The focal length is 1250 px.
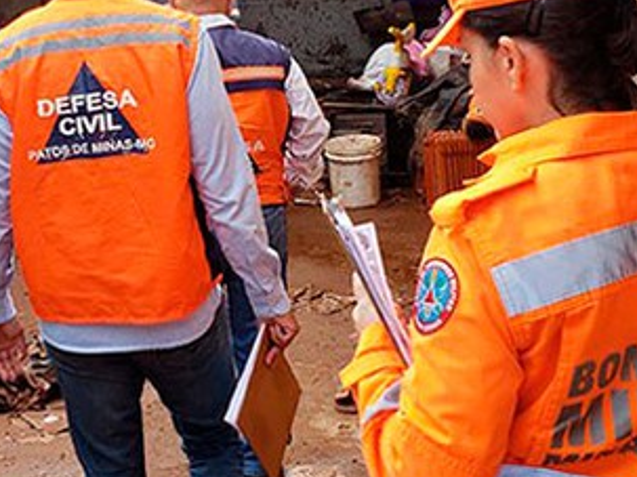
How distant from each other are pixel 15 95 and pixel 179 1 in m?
1.41

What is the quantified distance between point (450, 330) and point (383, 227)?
6.98 m

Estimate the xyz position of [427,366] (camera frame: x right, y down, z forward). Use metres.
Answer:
(0.14, 0.17, 1.64)

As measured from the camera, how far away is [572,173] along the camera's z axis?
163 centimetres

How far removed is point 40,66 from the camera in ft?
9.83

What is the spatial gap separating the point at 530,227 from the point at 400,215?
23.7ft

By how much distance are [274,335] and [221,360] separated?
18 cm

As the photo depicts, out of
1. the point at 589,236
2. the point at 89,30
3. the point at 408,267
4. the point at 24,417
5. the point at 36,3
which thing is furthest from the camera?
the point at 36,3

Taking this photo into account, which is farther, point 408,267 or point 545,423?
point 408,267

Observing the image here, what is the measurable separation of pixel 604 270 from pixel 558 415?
0.20m

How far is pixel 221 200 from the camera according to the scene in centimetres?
317

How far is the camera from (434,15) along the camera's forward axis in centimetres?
1092

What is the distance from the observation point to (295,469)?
198 inches

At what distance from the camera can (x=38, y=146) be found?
9.92ft

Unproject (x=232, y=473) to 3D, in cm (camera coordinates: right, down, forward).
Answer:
(-24, 65, 345)

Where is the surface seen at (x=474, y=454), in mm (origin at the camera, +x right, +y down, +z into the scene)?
(201, 280, 1622)

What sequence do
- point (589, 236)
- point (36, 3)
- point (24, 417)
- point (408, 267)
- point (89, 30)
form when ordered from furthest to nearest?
point (36, 3), point (408, 267), point (24, 417), point (89, 30), point (589, 236)

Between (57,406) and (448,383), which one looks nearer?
(448,383)

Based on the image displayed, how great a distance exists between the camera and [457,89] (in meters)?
8.93

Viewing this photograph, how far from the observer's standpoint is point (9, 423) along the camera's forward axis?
18.9ft

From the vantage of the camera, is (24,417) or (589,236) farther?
(24,417)

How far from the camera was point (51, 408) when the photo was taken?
232 inches

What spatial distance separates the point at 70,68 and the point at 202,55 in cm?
32
